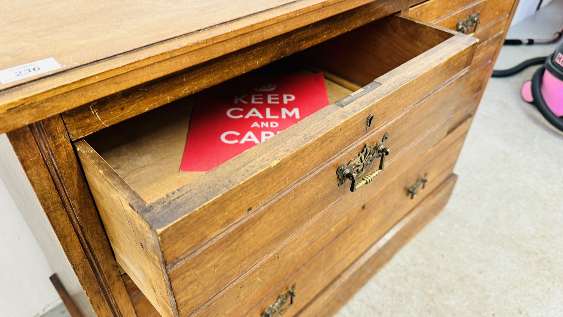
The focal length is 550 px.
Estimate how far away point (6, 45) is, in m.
0.515
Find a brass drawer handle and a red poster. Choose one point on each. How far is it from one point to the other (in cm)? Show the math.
Brass drawer handle: pixel (364, 165), depth ≈ 63.1 cm
Red poster: pixel (247, 115), depth ≈ 73.2 cm
Gap across the image ≈ 15.5 cm
Depth gap = 73.2 − 63.1 = 10.1 cm
Straight-line distance = √(gap across the image² + depth gap²) = √(15.5² + 10.1²) = 18.5 cm
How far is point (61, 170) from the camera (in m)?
0.523
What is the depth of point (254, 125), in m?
0.713
